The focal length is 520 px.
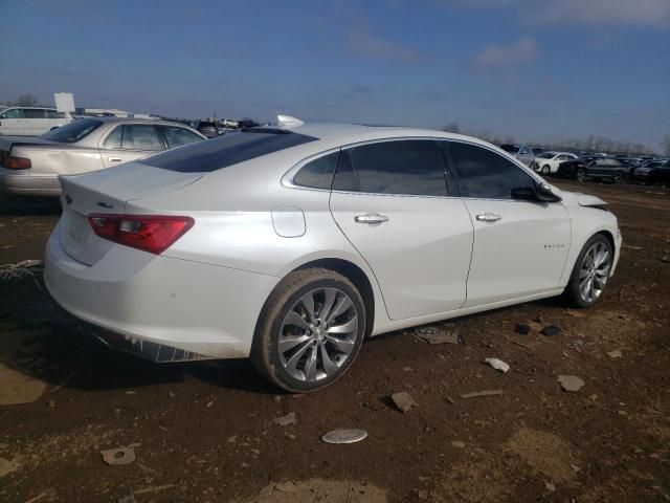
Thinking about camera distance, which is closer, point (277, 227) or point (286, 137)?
point (277, 227)

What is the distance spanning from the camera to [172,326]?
2.62 metres

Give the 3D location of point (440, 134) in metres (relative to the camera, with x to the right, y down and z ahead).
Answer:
(0.77, -0.86, 3.83)

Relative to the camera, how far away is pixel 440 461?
256 cm

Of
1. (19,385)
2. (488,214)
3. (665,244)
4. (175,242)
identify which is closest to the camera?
(175,242)

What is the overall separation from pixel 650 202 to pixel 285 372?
755 inches

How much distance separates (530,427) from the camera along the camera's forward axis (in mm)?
2918

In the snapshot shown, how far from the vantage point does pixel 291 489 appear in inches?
90.5

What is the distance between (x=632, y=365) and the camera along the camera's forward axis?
12.5ft

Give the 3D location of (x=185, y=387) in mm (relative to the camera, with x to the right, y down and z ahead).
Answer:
(-891, 810, 3111)

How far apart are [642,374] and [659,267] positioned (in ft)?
13.2

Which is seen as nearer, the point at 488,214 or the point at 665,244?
the point at 488,214

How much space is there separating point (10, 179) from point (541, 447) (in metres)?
7.41

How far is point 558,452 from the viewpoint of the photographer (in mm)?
2689

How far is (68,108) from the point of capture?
20641 millimetres

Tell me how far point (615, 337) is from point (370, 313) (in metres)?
2.35

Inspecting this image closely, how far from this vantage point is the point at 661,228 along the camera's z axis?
434 inches

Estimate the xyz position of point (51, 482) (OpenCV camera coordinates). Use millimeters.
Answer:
(-1224, 997, 2250)

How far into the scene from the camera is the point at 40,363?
3.29 metres

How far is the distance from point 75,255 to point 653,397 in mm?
3595

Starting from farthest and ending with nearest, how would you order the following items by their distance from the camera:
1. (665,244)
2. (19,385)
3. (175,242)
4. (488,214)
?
(665,244) → (488,214) → (19,385) → (175,242)

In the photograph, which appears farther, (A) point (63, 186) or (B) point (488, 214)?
(B) point (488, 214)

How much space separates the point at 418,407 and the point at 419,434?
0.29 metres
